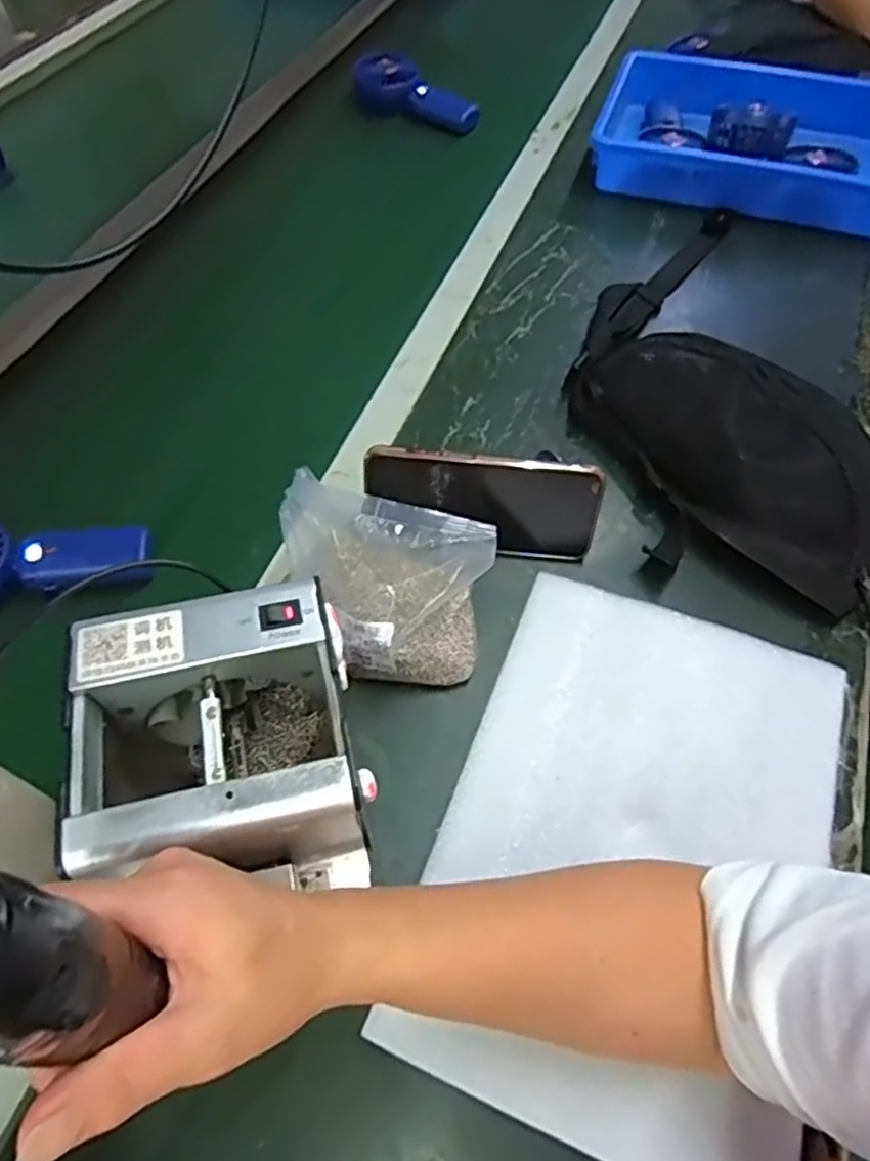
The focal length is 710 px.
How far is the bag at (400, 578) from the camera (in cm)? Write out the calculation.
Endpoints: (299, 468), (464, 682)
Physical size ≈ 18.0 cm
Size in pixels = √((464 − 299)² + (682 − 468)²) = 270 px
Distance = focal length × physical size / size in pixels = 710 × 18.0 / 270 = 47.3 cm
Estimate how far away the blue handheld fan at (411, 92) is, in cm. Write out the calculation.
Endpoints: (351, 76), (479, 108)
Physical size ≈ 17.4 cm
Size in pixels = √((479 − 351)² + (108 − 76)²) = 132 px
Distance = focal length × physical size / size in pixels = 710 × 17.4 / 132 = 93.6 cm
